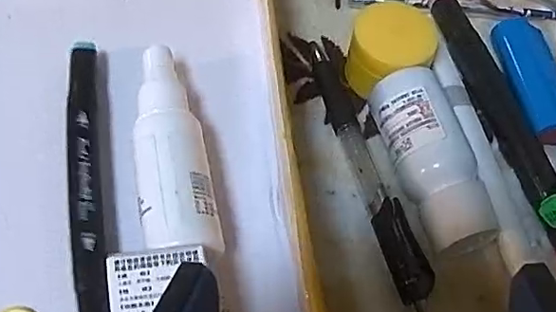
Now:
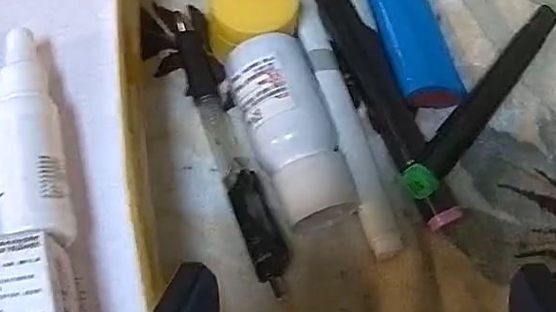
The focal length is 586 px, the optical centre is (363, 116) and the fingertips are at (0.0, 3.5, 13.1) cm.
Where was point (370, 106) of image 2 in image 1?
[503, 141]
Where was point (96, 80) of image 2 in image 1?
[237, 102]
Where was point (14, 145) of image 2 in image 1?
[163, 160]
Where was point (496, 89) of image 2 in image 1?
out of view
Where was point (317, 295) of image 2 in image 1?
out of view
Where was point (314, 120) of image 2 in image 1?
[458, 152]
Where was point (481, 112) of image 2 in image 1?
out of view
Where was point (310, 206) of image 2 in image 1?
[458, 232]
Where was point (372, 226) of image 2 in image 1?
[510, 253]
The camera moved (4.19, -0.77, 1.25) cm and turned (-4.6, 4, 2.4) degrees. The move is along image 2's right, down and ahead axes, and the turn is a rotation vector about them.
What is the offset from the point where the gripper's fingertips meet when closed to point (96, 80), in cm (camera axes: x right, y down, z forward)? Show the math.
Same point in image 1: (237, 102)
Lens distortion: too large to triangulate
Depth ≈ 23.7 cm
Right of the camera ≈ -11.7 cm
Down from the camera ≈ -1.6 cm
Offset = (right, down, depth) - fingertips = (-11.7, -1.6, 23.7) - (0.0, 3.5, 13.1) = (-11.7, -5.1, 10.6) cm
Is that point where the fingertips would close? no
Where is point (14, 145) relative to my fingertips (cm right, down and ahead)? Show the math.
Same point in image 1: (163, 160)
Lens distortion: too large to triangulate
Depth ≈ 19.0 cm
Right of the camera ≈ -13.0 cm
Down from the camera ≈ 1.1 cm
Offset = (right, down, depth) - fingertips = (-13.0, 1.1, 19.0) - (0.0, 3.5, 13.1) = (-13.0, -2.4, 5.9) cm
Is that point where the fingertips would close? no
